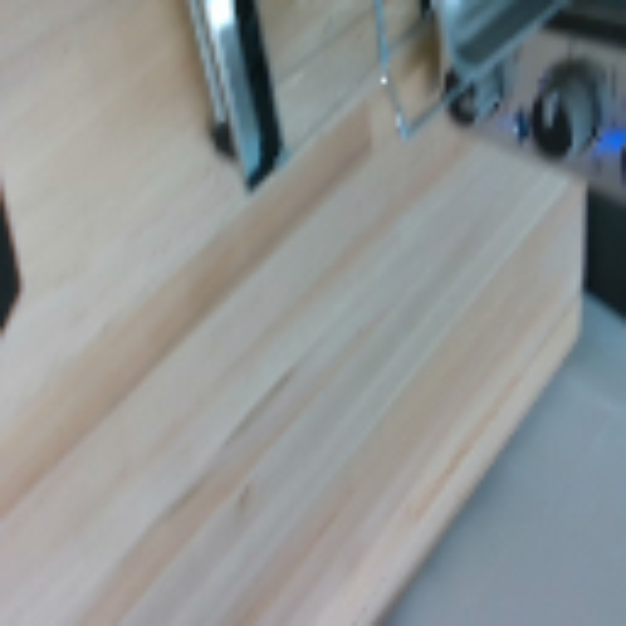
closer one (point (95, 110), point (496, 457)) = point (95, 110)
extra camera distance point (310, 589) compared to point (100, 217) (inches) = 8.0
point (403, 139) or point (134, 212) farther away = point (403, 139)
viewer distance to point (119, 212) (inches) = 13.0
